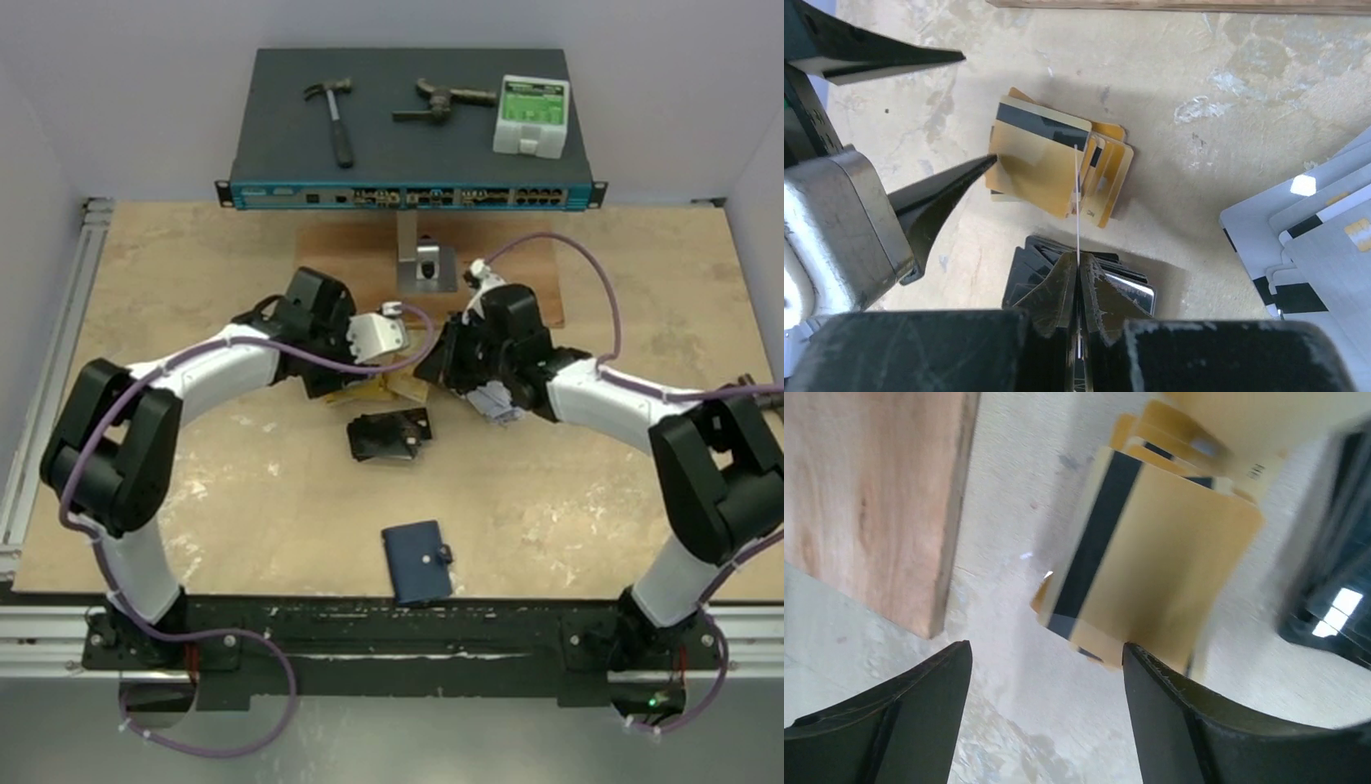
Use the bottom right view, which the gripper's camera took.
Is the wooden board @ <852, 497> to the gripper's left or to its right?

Left.

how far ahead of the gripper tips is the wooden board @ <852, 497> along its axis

10.0 cm.

